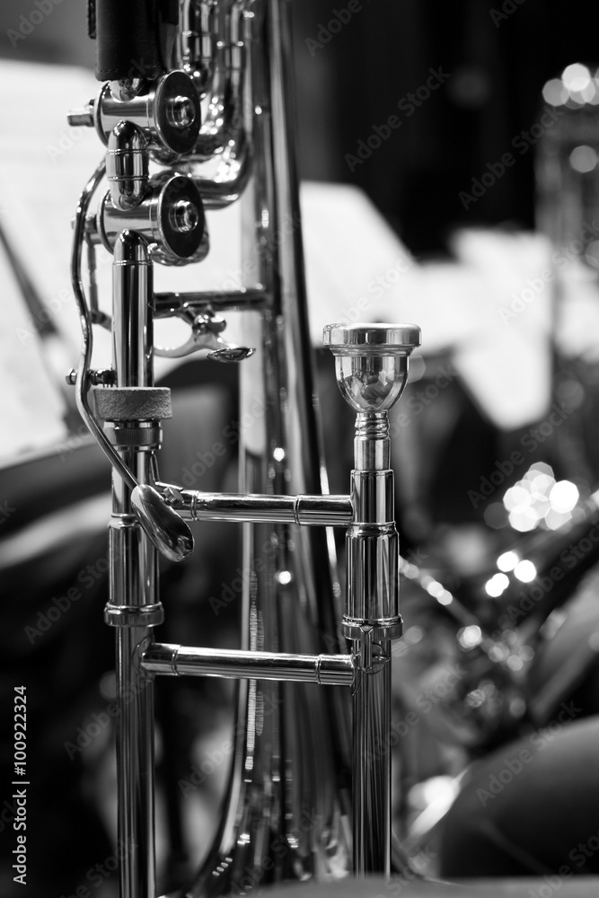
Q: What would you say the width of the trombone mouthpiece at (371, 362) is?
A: Somewhere near 35 mm.
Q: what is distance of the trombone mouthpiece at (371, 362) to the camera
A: The trombone mouthpiece at (371, 362) sits about 656 mm away.
